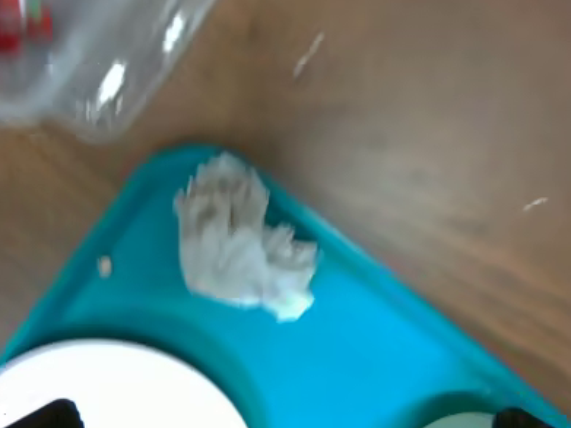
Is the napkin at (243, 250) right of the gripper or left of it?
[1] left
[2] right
1
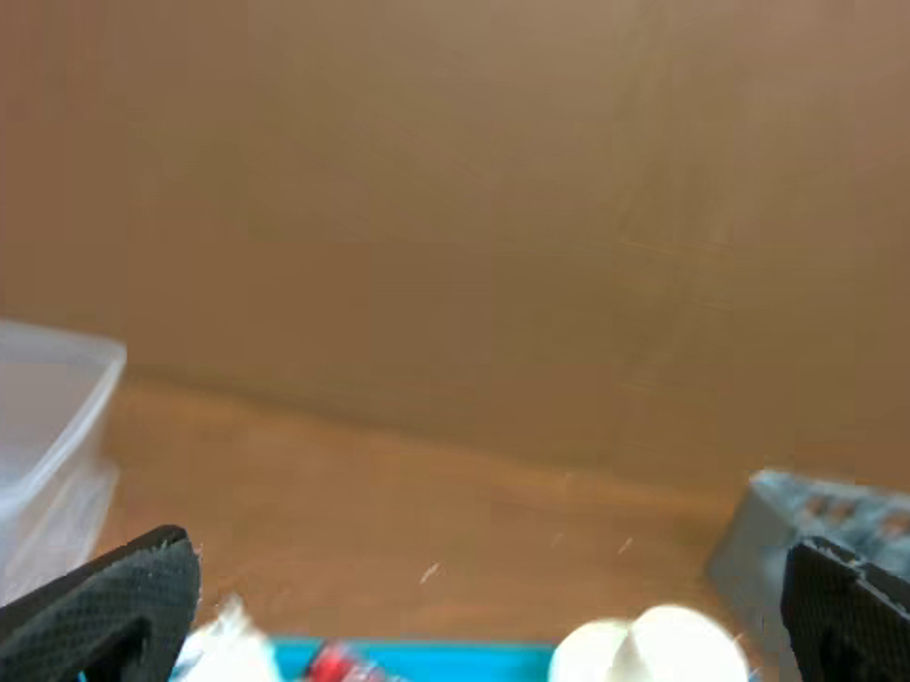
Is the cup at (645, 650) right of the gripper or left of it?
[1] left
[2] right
2
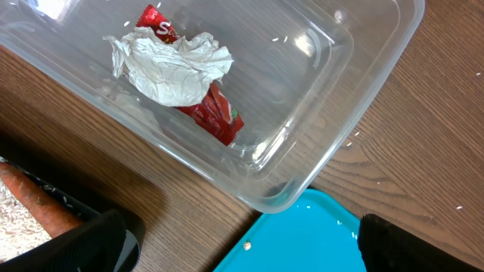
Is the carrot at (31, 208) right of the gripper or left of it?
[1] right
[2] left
2
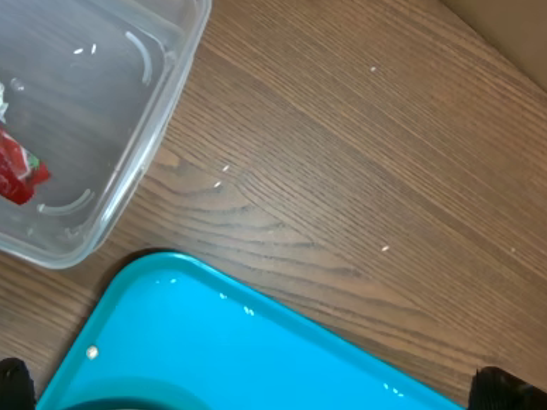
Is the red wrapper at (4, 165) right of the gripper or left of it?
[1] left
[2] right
1
